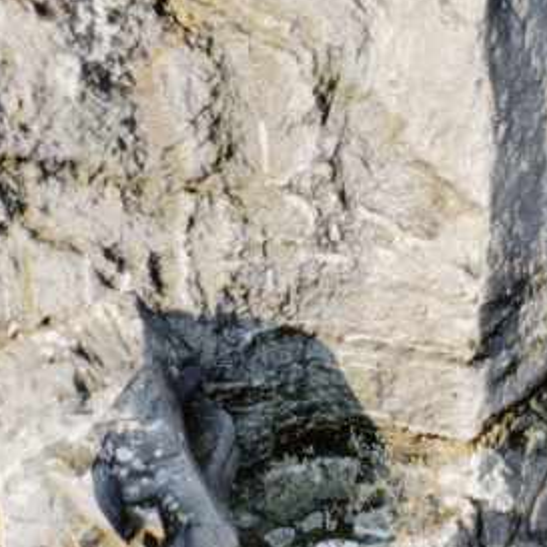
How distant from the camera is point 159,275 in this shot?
6.78 metres

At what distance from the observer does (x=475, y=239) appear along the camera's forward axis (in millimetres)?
6170

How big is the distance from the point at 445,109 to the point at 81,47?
344cm

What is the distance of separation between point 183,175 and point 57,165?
127 centimetres

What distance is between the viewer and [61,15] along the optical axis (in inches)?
222

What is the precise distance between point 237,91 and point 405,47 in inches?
64.1

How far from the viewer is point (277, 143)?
6176 millimetres

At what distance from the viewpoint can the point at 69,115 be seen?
6.03m

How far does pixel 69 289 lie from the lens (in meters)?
6.72

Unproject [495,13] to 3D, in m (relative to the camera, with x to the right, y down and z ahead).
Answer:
(1.89, -2.24, 5.24)

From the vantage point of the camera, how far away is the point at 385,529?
315 inches

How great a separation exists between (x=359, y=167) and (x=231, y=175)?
1.29 metres

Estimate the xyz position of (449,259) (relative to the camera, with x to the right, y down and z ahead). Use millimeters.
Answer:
(1697, -196, 6338)

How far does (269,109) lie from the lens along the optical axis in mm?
6017

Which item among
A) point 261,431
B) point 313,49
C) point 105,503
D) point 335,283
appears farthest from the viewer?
point 261,431

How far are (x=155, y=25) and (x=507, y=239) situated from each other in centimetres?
399

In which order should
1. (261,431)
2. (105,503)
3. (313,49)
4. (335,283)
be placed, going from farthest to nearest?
(261,431), (335,283), (105,503), (313,49)

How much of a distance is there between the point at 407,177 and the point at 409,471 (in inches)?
143

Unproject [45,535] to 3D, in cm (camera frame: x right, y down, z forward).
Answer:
(-215, 237, 636)

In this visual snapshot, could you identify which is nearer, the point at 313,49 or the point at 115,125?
the point at 313,49

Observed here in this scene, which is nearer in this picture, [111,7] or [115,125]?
[111,7]

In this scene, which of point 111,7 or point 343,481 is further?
point 343,481

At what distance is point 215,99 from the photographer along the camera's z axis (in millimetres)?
6086
